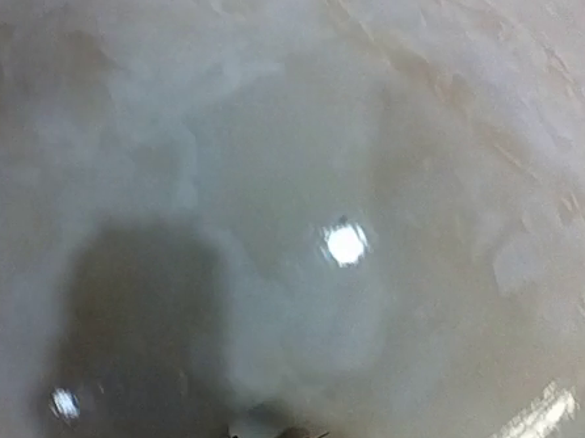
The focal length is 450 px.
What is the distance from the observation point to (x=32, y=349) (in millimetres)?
96

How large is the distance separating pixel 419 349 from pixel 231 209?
5.8 centimetres

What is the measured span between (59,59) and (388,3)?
9.4 centimetres

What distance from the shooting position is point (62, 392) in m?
0.096

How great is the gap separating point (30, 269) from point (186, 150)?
5.0 centimetres

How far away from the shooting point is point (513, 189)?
0.114 meters

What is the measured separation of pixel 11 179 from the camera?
0.101 m

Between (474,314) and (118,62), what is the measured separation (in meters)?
0.114

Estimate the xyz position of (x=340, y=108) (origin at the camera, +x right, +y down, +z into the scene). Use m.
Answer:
(0.012, -0.028, 0.112)

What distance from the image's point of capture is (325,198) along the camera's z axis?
10.8 cm

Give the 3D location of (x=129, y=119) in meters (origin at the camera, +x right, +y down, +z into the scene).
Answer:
(-0.041, -0.025, 0.106)

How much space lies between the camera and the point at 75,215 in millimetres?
102

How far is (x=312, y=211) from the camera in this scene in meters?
0.107

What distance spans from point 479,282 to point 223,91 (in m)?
0.082

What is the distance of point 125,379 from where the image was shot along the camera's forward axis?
0.098m

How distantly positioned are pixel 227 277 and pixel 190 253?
10 millimetres

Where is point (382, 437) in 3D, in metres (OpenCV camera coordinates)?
(0.023, 0.054, 0.102)

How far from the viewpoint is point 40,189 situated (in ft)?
0.334
